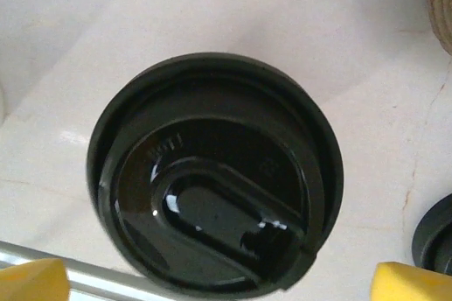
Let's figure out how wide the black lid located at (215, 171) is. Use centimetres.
about 8.4 centimetres
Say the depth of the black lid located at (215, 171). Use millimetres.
about 102 millimetres
